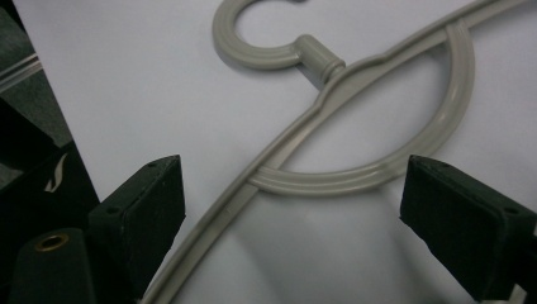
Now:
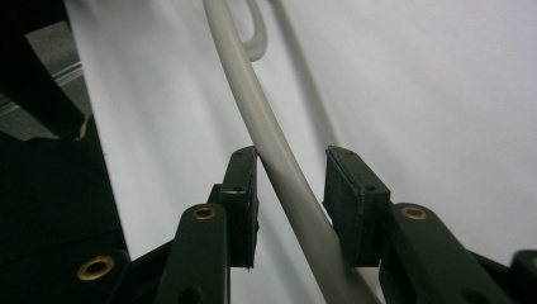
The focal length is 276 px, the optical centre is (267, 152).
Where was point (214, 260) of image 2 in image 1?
on the gripper
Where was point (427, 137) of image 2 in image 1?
out of view
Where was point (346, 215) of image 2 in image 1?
on the gripper
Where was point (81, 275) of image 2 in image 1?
on the gripper
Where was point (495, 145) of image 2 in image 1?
out of view
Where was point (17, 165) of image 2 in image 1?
out of view
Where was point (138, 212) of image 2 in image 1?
out of view
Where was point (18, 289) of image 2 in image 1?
out of view
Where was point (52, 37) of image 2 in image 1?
out of view
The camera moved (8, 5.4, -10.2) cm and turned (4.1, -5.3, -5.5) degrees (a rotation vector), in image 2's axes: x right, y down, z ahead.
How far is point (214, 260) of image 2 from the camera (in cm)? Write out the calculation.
Same point in image 1: it moves with the camera, so can't triangulate
Depth by eye ≈ 5.6 cm
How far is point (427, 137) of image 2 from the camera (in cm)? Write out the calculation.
Same point in image 1: out of view, so can't triangulate
Depth by eye ≈ 17.6 cm
